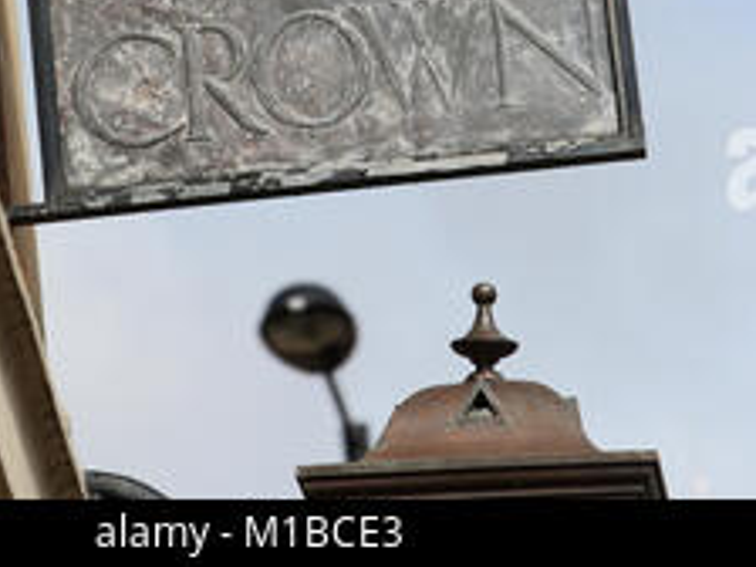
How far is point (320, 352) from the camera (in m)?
6.117
